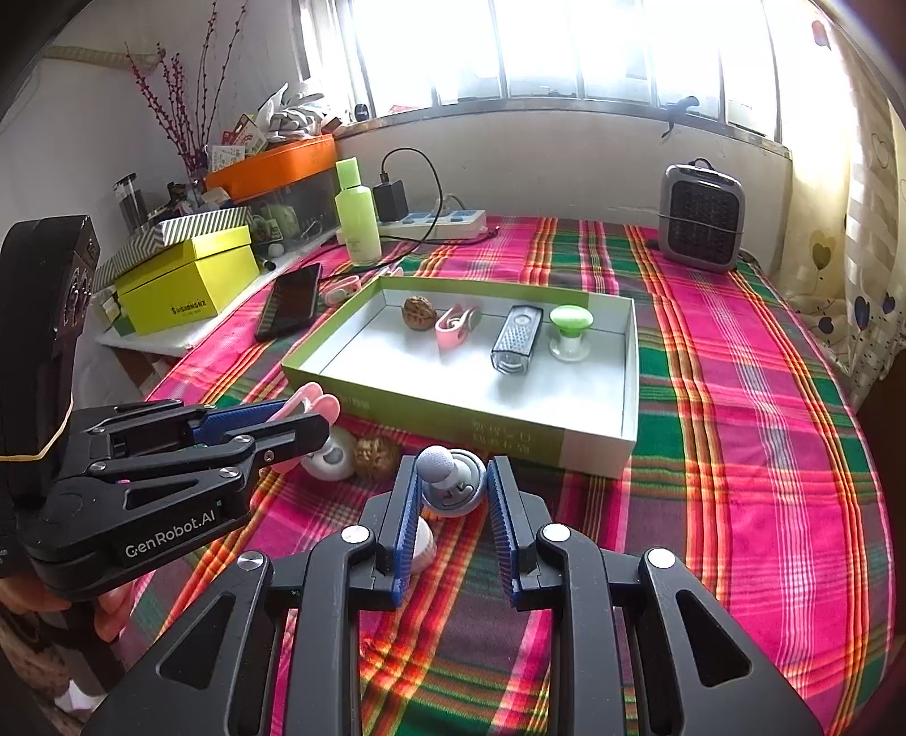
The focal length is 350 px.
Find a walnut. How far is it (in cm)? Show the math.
Pixel: (419, 315)
Endpoints: (419, 296), (419, 330)
Size in pixels = 330 - 296 = 34 px
Physical size ~ 3.0 cm
Distance = focal length * physical size / size in pixels = 350 * 3.0 / 34 = 30.9 cm
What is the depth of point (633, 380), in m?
0.19
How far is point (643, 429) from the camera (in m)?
0.20
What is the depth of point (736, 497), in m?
0.14
